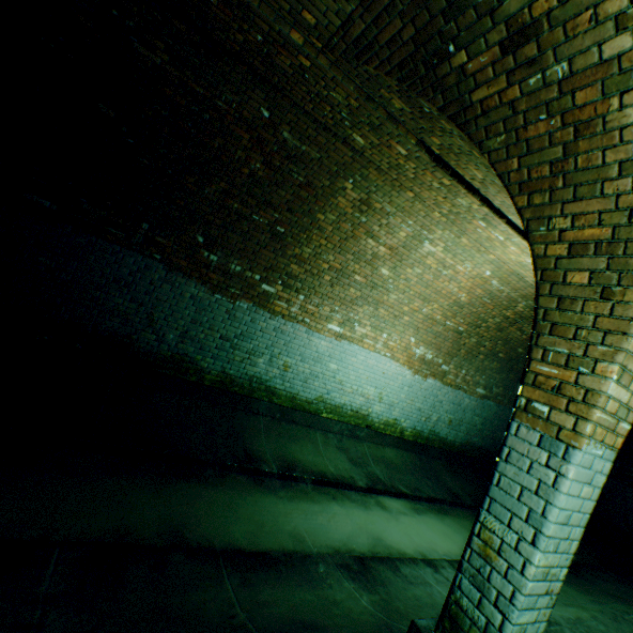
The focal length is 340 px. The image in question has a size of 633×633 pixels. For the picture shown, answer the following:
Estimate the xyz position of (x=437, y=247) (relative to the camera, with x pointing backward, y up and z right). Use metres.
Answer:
(-6.30, 1.27, 2.25)

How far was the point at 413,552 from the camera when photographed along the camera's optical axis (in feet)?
15.5

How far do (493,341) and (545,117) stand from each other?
24.0ft

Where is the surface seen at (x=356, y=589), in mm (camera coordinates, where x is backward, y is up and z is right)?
(-3292, -2644, 389)

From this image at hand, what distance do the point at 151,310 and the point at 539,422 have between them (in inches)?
208

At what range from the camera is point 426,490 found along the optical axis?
23.1ft

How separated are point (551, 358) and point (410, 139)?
2.87m

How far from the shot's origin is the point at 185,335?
5745 millimetres

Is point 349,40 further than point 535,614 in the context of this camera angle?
Yes

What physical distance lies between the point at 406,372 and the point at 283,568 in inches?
214

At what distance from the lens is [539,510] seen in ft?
6.85

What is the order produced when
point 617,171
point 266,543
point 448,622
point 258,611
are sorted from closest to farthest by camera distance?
point 617,171, point 448,622, point 258,611, point 266,543

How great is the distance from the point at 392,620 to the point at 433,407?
6.14 m

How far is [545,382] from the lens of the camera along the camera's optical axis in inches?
90.2

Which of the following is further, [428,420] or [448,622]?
[428,420]

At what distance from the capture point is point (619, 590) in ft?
18.9

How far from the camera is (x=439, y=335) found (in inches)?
318

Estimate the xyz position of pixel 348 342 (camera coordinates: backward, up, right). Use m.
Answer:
(-7.14, -0.55, 0.66)

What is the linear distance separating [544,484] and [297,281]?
4.93 meters

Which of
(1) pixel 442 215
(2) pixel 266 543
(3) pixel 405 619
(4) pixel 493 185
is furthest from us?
(1) pixel 442 215

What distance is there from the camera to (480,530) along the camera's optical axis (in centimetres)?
233

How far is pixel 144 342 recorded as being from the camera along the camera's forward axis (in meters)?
5.50
